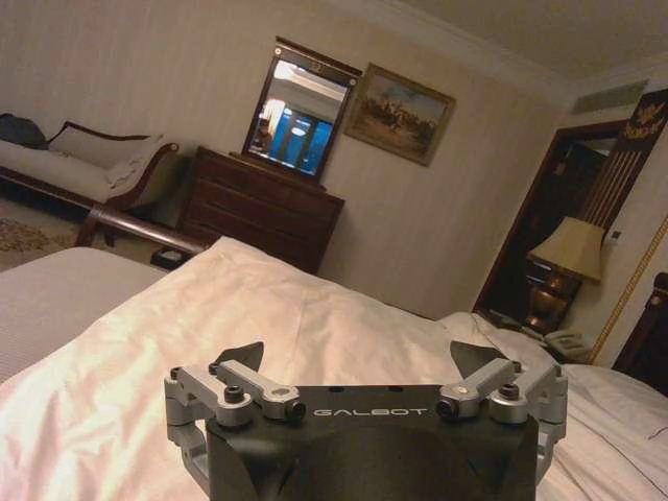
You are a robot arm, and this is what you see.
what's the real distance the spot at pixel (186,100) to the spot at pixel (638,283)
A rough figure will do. Around 3.3 metres.
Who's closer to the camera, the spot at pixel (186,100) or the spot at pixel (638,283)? The spot at pixel (638,283).
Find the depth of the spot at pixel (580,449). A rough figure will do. Around 0.9 metres.
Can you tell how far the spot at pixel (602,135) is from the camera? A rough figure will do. Around 2.9 metres.
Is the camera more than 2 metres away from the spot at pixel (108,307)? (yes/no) No.
